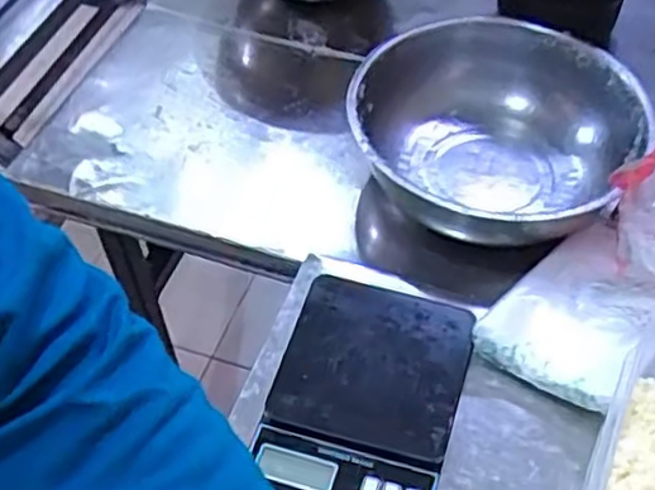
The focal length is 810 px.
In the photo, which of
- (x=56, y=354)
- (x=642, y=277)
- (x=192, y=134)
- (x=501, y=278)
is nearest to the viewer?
(x=56, y=354)

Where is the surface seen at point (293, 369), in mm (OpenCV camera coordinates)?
(-23, 88, 569)

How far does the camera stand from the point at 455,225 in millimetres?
678

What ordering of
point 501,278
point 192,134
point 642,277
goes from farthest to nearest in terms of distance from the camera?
point 192,134 → point 501,278 → point 642,277

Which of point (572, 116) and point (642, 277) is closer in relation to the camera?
point (642, 277)

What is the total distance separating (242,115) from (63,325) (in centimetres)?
55.0

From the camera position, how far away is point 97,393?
0.28 metres

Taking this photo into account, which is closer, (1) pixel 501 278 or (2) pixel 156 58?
(1) pixel 501 278

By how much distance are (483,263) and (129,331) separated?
445 millimetres

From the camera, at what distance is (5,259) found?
0.923ft

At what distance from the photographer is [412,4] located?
3.102 ft

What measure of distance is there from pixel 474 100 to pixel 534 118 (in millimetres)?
61

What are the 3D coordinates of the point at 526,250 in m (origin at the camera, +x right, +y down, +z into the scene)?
(0.170, 0.005, 0.681)

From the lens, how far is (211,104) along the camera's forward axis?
82.6cm

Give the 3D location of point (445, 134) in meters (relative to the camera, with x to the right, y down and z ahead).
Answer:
(0.116, -0.107, 0.800)

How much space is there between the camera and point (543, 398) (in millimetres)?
586

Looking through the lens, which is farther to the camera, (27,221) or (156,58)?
(156,58)

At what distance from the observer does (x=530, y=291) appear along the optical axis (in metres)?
0.62

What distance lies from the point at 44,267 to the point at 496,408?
15.04 inches

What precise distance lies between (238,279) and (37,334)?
0.57m

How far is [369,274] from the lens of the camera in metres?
0.68

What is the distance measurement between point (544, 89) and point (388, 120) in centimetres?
15.3

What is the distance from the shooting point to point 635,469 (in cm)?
45.2
